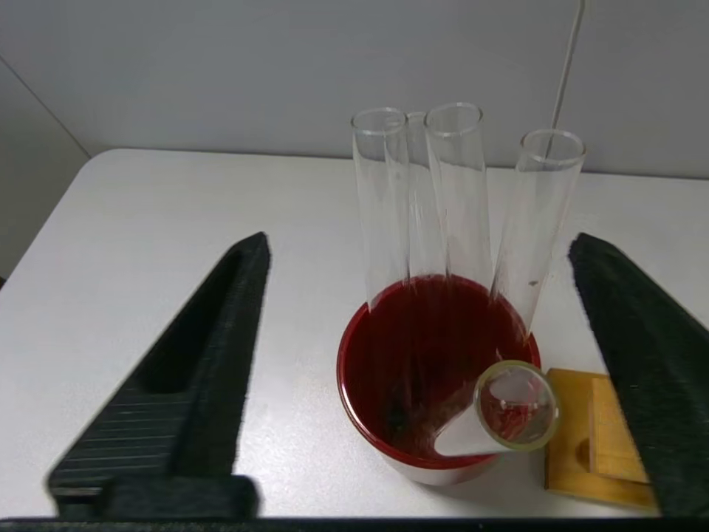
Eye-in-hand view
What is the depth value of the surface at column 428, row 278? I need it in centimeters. Somewhere near 21.4 centimeters.
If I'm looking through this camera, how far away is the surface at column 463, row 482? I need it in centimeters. Estimated at 24.6 centimeters.
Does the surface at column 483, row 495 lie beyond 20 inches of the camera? Nope.
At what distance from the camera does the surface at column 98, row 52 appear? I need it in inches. The camera is 13.9 inches from the surface at column 98, row 52.
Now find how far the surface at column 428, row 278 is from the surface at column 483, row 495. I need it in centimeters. Just about 12.2 centimeters.
